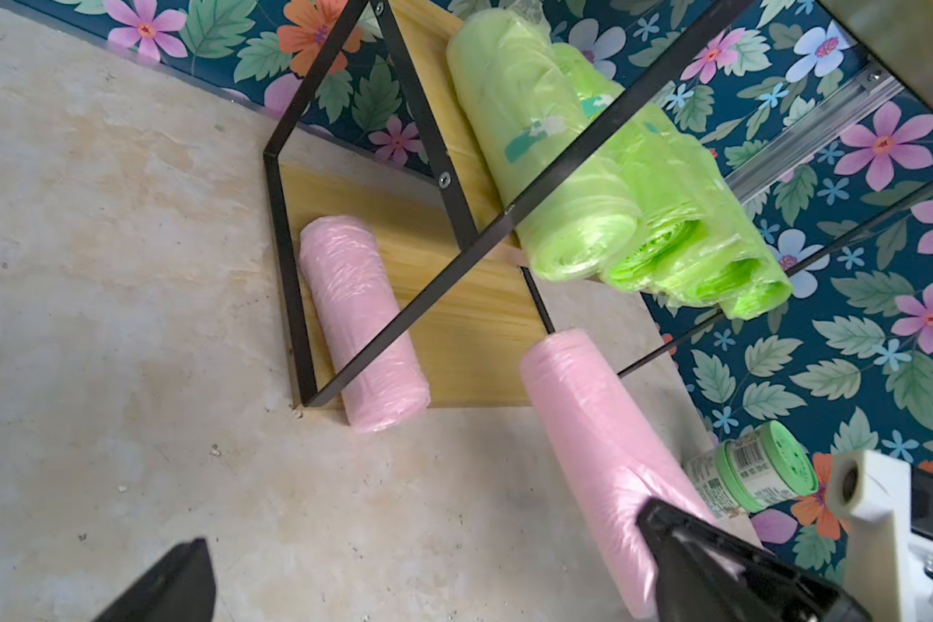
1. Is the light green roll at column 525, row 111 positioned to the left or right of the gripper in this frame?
Right, no doubt.
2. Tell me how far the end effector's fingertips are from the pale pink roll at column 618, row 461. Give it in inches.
Estimated at 7.5 in.
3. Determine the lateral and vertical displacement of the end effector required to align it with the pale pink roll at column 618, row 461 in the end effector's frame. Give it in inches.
Shift 3.4 in to the right and 4.3 in down.
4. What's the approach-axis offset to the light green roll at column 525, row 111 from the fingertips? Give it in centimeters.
About 18.6 cm.
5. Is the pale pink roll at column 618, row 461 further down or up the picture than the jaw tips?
The pale pink roll at column 618, row 461 is further up in the picture.
